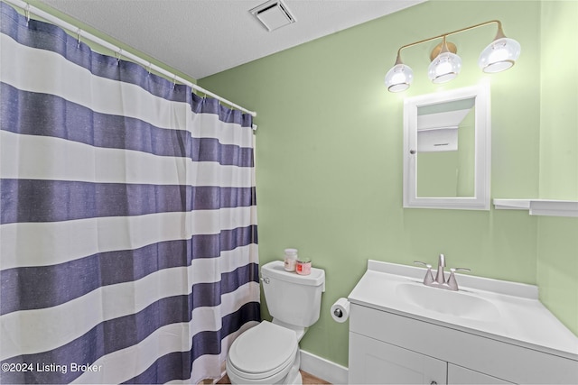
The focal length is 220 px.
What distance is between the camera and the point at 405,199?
4.24ft

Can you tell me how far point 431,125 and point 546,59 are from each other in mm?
483

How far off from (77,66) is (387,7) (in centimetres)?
160

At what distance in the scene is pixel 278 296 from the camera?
5.06ft

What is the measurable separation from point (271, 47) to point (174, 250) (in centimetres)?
157

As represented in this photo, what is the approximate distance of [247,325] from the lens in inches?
70.2

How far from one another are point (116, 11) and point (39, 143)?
1.05 m

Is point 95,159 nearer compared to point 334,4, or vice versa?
point 95,159

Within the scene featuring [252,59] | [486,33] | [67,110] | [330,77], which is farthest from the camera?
[252,59]

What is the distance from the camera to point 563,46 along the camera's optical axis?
0.90 meters

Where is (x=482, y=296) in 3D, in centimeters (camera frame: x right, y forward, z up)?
(93, 108, -50)

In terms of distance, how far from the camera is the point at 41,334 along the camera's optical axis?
0.83 metres

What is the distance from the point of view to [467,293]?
1096 mm

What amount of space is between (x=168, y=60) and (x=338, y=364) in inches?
104

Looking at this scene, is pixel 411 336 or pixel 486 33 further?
pixel 486 33

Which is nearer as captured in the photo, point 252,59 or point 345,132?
point 345,132

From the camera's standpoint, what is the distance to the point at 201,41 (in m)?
1.62

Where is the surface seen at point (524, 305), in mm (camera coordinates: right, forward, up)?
(1046, 999, -502)

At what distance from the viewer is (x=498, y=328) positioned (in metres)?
0.83

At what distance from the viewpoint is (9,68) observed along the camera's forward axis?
77cm

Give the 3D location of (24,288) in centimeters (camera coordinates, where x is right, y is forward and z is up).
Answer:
(-96, 82, -35)

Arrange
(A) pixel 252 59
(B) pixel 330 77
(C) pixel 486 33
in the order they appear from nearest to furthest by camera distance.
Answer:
(C) pixel 486 33
(B) pixel 330 77
(A) pixel 252 59

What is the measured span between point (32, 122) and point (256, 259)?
4.80ft
